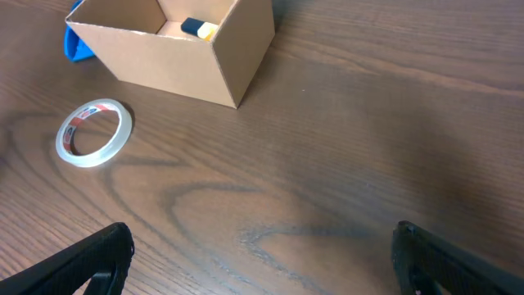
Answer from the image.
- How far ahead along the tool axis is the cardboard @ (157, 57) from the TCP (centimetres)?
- Around 22 centimetres to go.
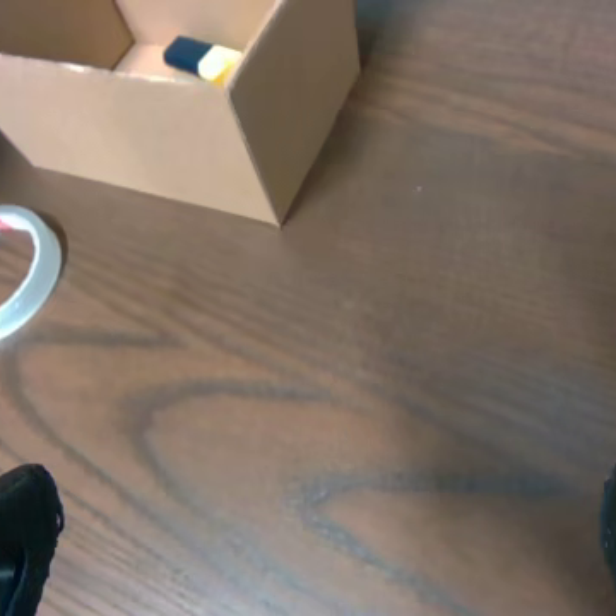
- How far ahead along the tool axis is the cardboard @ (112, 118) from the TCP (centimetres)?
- Around 23 centimetres to go.
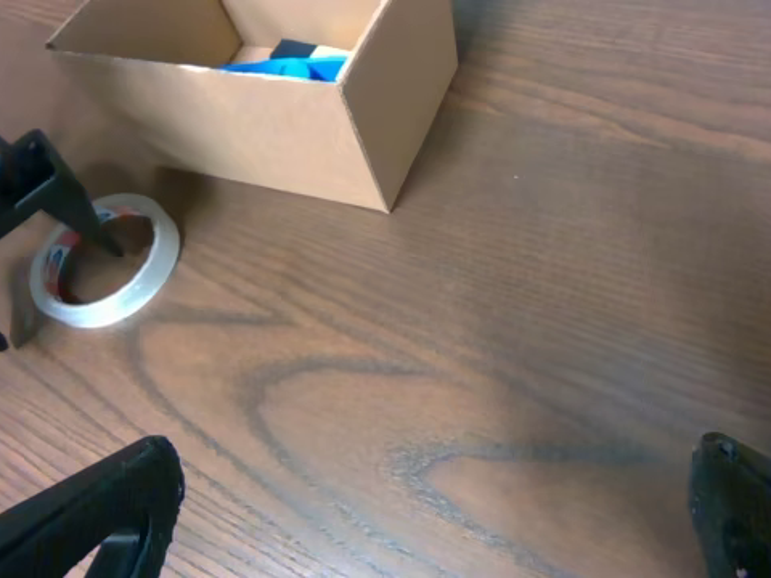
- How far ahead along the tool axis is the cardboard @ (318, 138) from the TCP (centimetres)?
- Around 21 centimetres to go.
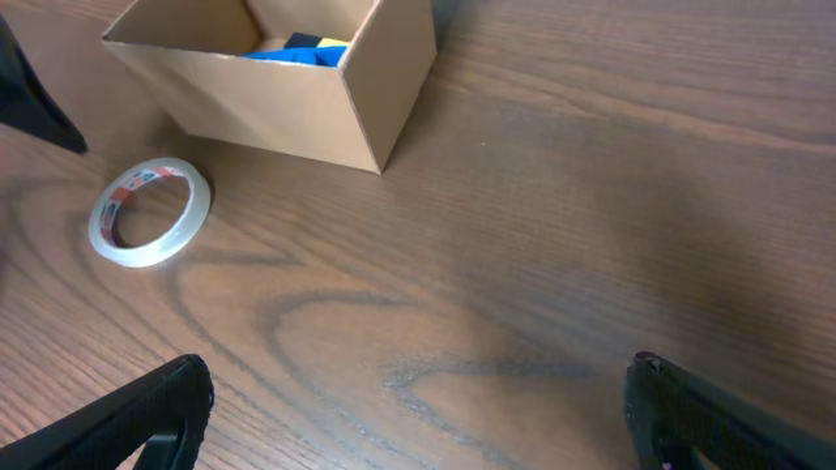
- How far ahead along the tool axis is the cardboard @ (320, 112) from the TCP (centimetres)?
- Around 21 centimetres to go.
